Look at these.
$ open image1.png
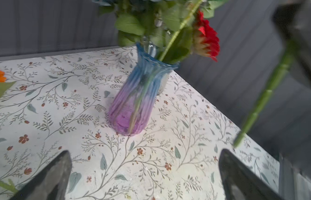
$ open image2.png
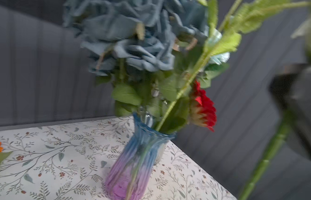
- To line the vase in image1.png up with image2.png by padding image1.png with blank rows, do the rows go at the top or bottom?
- top
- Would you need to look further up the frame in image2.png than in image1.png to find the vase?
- no
